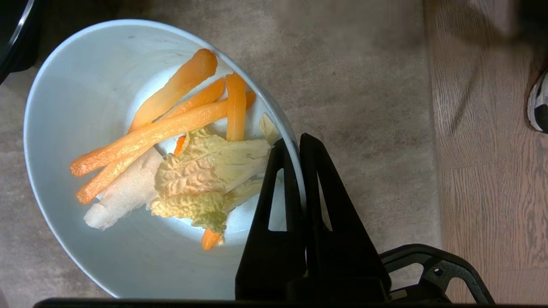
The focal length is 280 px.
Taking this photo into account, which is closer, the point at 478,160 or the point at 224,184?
the point at 224,184

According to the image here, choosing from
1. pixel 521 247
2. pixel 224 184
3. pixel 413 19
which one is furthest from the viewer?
pixel 521 247

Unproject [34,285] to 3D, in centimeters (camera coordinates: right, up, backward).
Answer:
(-80.2, -43.2, -91.8)

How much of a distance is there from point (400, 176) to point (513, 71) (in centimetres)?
36.5

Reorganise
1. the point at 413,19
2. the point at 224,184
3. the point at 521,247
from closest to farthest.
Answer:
the point at 224,184 < the point at 413,19 < the point at 521,247

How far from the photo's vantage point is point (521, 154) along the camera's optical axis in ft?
2.37

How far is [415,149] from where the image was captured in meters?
0.74

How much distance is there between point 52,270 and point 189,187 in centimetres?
110.1

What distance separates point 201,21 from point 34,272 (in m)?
0.97

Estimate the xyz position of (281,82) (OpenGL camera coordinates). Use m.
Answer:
(0.018, 0.192, -0.718)

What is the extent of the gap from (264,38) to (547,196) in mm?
879

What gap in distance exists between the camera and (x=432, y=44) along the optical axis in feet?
2.20

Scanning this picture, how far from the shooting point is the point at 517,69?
66.0cm

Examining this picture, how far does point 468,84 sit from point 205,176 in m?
0.78

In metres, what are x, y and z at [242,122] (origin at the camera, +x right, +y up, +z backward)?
(-0.014, 0.014, -0.120)

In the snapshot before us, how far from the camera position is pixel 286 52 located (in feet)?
2.32

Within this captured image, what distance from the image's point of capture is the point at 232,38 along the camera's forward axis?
2.227ft

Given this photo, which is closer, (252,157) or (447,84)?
(252,157)

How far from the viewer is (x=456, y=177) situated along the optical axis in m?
0.76

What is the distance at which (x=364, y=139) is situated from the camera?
0.75m

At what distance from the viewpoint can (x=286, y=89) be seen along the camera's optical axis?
2.402 ft

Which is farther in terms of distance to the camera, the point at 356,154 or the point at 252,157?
the point at 356,154

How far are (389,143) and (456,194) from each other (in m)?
0.25
